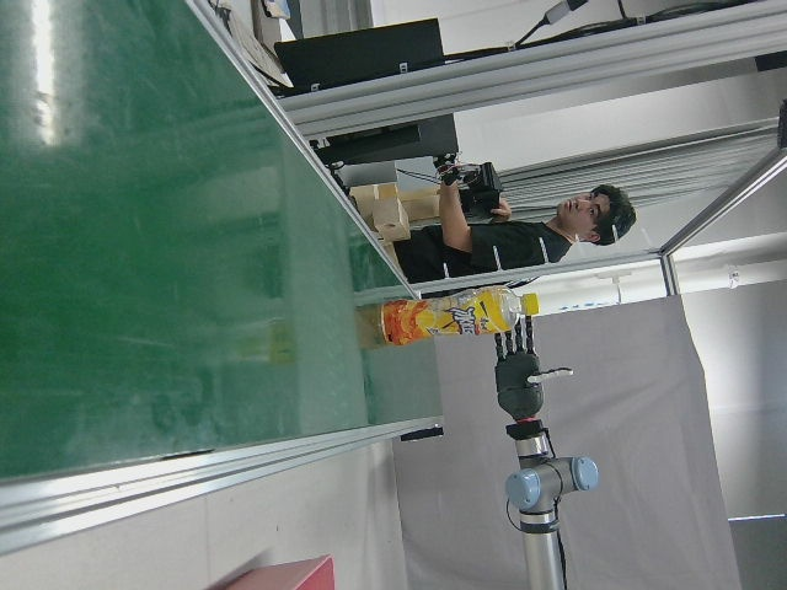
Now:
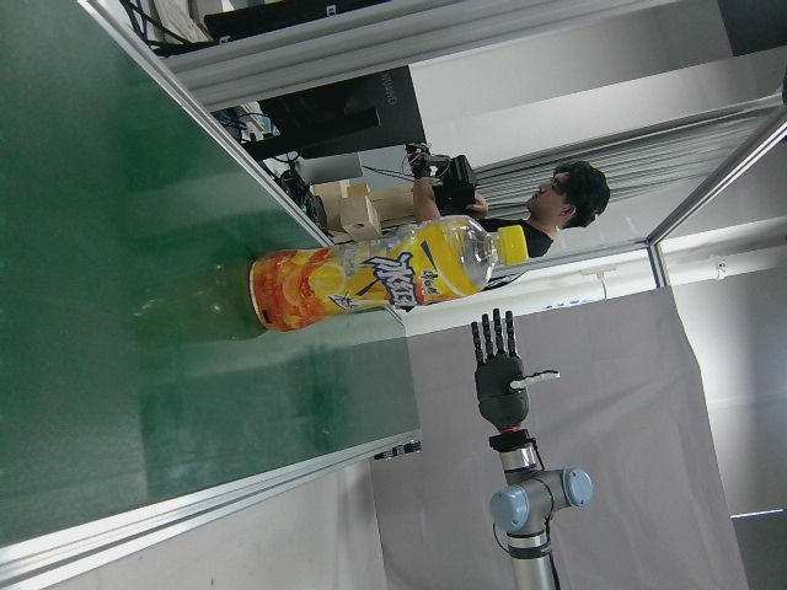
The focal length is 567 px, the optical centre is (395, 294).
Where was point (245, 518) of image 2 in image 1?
[300, 480]
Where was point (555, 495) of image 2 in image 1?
[564, 480]
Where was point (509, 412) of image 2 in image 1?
[525, 404]
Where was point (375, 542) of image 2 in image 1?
[396, 518]
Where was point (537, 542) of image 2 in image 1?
[547, 519]
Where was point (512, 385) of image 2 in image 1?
[529, 379]
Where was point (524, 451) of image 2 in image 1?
[537, 440]
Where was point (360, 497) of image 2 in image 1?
[385, 475]
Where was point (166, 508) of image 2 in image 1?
[310, 442]
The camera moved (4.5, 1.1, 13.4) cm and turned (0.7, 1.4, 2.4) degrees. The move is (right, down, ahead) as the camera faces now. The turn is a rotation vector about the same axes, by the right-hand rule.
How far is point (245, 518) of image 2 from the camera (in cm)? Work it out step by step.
Match in image 1: (300, 480)
Lens distortion: small
With the camera's turn undone = (300, 480) rotated by (-0.7, -1.4, -2.4) degrees = (293, 493)
Shift in x = 293 - 245 = 48 px
Pixels from centre = 293 - 395 = -102 px
Depth = (focal length * move right - pixels from centre * move ahead) / shift = (567 * 4.5 - (-102) * 13.4) / 48 = (2551.5 - (-1366.8)) / 48 = 3918.3 / 48 = 81.6 cm
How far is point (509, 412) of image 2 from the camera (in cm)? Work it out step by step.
Match in image 1: (525, 404)
Lens distortion: small
With the camera's turn undone = (525, 404) rotated by (-0.7, -1.4, -2.4) degrees = (515, 405)
Shift in y = 405 - 412 = -7 px, too small to triangulate
Estimated depth: about 123.2 cm
